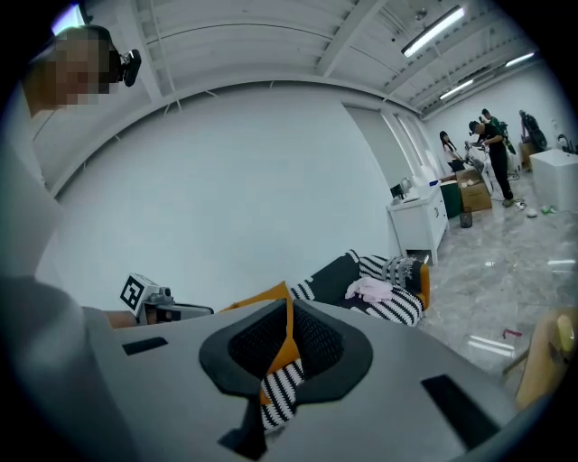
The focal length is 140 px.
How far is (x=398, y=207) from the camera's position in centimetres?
132.6

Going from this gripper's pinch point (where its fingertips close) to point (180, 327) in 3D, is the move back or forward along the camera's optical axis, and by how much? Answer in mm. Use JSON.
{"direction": "back", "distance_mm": 53}

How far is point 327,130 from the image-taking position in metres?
1.30

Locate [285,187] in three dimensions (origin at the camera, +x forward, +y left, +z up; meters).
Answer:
(1.119, 0.040, 0.396)

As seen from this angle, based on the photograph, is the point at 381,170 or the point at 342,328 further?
the point at 381,170

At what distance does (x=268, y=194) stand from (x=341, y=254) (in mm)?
848

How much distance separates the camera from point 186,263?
86.5cm

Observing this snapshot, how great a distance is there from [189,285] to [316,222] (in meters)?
1.15

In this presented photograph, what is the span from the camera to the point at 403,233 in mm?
1400

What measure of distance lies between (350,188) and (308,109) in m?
1.06

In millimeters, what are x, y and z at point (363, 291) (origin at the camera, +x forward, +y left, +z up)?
(901, -543, -432)

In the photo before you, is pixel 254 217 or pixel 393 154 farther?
pixel 393 154

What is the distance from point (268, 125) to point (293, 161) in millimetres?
465

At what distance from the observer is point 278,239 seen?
107.4 centimetres

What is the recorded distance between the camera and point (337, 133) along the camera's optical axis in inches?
52.77

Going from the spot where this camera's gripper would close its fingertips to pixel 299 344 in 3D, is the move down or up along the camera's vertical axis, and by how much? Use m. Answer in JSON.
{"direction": "down", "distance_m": 0.034}

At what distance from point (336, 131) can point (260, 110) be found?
881 mm

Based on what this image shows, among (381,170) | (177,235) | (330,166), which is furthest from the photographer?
(381,170)

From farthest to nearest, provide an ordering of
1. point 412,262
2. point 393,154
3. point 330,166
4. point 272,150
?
1. point 393,154
2. point 330,166
3. point 272,150
4. point 412,262

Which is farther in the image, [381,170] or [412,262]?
[381,170]

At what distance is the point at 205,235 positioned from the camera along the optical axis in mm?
921

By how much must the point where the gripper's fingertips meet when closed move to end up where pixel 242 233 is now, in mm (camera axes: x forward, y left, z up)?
(893, 357, 58)

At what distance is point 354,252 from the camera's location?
1206mm

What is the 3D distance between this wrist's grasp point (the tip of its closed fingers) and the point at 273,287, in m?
0.97

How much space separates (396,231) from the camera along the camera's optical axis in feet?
4.83

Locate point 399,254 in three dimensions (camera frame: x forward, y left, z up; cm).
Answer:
(149.5, -142.3, -26.2)

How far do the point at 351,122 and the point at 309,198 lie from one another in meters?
1.39
